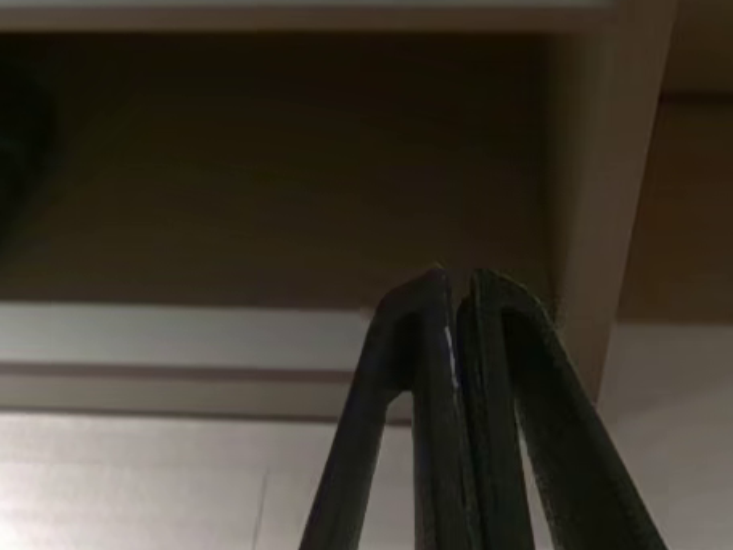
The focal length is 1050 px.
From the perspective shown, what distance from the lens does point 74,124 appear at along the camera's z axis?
3.943 feet

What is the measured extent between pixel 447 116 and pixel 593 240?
16.31 inches

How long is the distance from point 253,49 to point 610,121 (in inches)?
24.81

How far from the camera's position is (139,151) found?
45.74 inches

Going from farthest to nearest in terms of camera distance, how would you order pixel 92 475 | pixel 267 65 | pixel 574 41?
pixel 267 65, pixel 92 475, pixel 574 41

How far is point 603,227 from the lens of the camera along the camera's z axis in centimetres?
80.5

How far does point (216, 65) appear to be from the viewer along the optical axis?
4.179ft

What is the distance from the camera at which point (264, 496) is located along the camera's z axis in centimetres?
93.0

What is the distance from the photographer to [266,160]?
3.763 ft

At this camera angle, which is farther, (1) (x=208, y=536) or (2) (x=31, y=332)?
(2) (x=31, y=332)

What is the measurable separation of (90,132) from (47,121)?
49 mm

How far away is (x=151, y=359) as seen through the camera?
3.114ft

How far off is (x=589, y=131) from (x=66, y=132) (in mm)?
654

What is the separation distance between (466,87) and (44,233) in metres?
0.50

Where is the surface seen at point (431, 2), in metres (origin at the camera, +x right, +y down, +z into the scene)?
(0.042, -0.175, 0.689)

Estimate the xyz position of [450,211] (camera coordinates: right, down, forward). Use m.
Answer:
(0.086, -0.064, 1.078)

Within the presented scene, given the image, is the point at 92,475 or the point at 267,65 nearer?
the point at 92,475

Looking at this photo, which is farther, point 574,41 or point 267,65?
point 267,65

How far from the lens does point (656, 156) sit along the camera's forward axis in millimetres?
1223

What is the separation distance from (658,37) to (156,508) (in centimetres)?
57.1

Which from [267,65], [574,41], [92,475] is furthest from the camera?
[267,65]

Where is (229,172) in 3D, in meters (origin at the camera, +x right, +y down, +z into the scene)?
(-0.147, -0.109, 1.136)

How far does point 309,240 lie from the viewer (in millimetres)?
1057
